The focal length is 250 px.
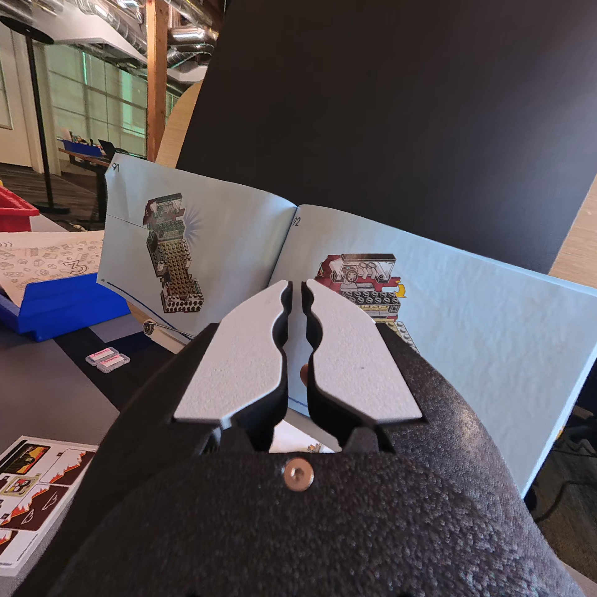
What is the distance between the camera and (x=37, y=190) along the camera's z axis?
377.8 cm

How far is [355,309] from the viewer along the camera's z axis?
0.338 ft

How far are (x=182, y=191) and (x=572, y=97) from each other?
256 millimetres

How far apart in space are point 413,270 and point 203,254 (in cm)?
15.0

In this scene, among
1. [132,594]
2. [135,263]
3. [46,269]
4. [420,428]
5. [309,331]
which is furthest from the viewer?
[46,269]

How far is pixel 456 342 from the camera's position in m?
0.14

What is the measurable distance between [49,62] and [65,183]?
209.7cm

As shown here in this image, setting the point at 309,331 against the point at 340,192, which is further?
the point at 340,192

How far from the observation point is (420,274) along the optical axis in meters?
0.15

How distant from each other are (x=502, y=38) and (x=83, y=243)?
0.67 meters

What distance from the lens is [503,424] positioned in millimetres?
136

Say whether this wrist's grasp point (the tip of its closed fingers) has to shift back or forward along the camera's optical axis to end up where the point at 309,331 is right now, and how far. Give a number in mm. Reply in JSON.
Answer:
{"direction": "back", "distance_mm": 40}

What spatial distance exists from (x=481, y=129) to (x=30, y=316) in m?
0.53

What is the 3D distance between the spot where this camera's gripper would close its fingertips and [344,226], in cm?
4.8

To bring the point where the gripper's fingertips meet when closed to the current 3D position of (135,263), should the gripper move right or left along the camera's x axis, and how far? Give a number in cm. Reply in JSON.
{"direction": "left", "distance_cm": 15.0}

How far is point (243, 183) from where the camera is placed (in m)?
0.20

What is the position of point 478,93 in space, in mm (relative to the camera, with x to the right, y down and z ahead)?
(107, -121, 148)

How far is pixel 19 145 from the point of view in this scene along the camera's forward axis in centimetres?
478.6

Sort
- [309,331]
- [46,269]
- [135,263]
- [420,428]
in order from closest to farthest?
[420,428] → [309,331] → [135,263] → [46,269]

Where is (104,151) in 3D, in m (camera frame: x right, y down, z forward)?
(-2.247, -1.699, 2.904)

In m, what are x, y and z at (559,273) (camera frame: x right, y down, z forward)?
(0.142, -0.013, 0.136)

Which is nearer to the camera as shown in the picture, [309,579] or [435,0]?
[309,579]

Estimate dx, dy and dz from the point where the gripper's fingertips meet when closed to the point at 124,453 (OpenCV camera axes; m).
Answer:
(-0.039, 0.043, -0.088)

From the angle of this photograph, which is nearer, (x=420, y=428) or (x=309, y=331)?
(x=420, y=428)

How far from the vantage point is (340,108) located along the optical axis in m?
0.17

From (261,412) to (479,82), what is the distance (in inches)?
8.40

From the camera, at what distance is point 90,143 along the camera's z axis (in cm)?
302.1
